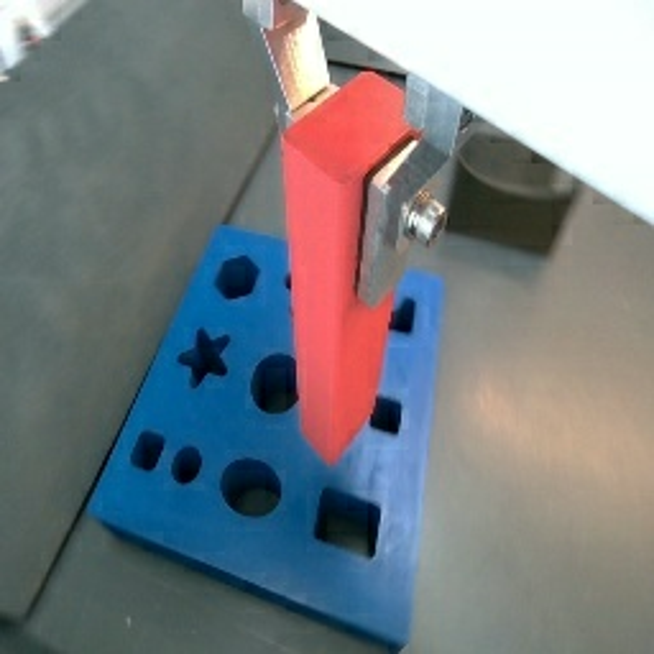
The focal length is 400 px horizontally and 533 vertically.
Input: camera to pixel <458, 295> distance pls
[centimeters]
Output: Maybe 42.1 cm.
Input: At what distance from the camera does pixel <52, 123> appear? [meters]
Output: 0.355 m or so.
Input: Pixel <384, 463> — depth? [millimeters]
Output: 291 mm or so.
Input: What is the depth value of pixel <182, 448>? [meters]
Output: 0.302 m.
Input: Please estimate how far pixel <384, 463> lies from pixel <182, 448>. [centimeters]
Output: About 15.1 cm, straight-line.
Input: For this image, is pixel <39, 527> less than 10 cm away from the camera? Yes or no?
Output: No.
